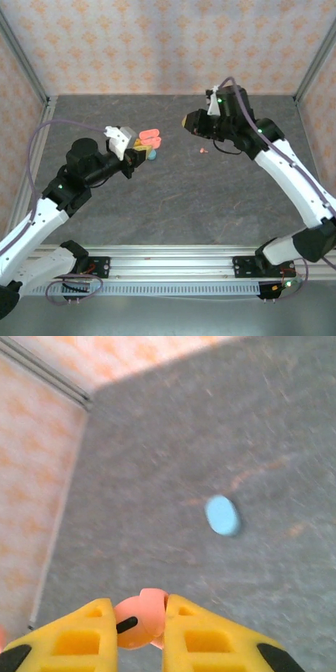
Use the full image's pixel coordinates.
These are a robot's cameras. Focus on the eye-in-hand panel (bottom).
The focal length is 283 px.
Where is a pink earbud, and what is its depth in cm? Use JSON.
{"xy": [140, 621], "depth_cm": 8.7}
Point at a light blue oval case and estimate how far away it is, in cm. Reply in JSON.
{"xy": [222, 515], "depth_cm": 41.1}
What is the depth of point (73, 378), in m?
0.774
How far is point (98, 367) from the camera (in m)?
0.703
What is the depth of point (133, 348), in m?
0.611
